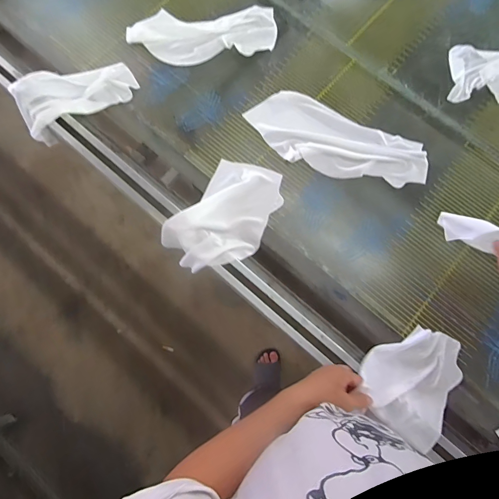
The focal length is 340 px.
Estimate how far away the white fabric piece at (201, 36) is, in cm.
88.8
